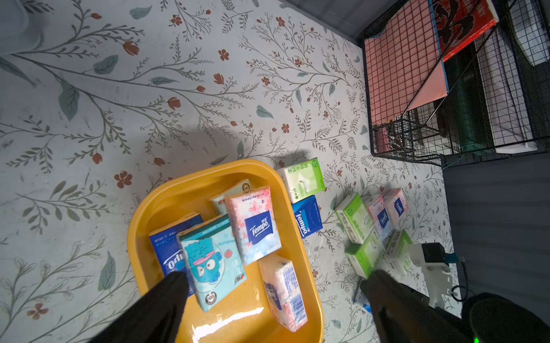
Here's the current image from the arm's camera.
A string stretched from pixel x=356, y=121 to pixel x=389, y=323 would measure 16.0 inches.
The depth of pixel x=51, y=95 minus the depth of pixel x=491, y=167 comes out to -14.2 inches.
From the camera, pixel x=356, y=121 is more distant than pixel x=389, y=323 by 13.6 inches.
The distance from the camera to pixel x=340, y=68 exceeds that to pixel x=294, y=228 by 7.4 inches.
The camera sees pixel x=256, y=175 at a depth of 9.6 inches.
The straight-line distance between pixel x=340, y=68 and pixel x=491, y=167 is 20.8 inches.
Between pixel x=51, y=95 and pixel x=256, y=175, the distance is 8.6 inches.
